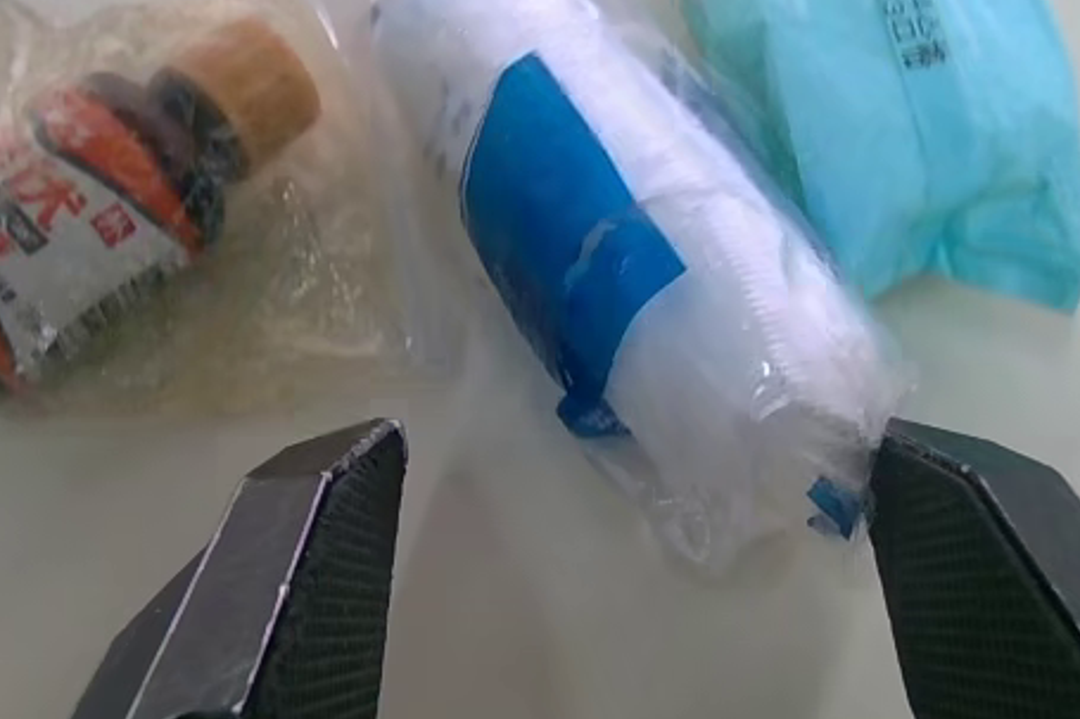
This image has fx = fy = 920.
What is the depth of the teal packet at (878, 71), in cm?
13.1
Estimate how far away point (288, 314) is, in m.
0.133
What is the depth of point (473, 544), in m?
0.113
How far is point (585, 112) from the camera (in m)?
0.113
